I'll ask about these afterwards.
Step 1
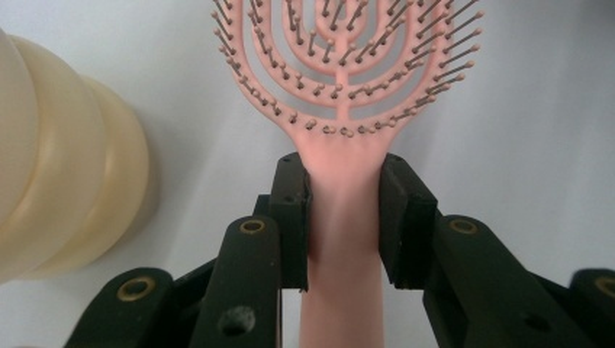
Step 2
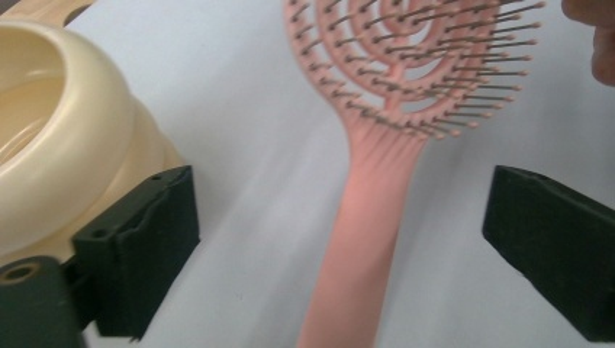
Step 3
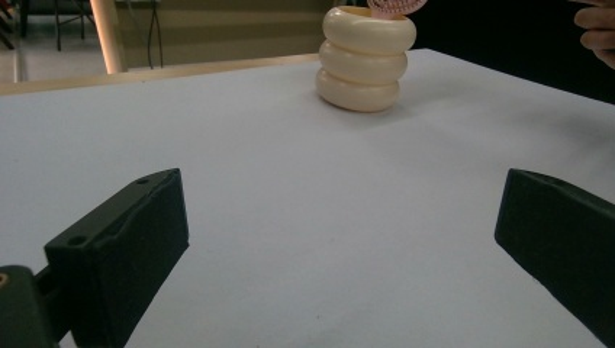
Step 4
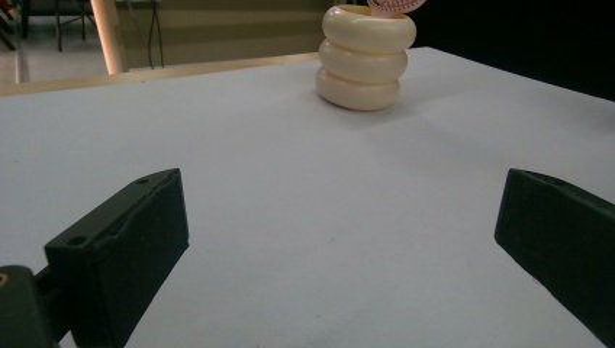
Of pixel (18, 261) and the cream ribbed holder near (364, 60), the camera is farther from the cream ribbed holder near (364, 60).
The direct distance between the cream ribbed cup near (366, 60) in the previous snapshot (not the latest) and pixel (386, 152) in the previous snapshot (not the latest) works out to 106 mm.
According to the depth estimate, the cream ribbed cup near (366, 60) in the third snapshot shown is 331 mm from the camera.
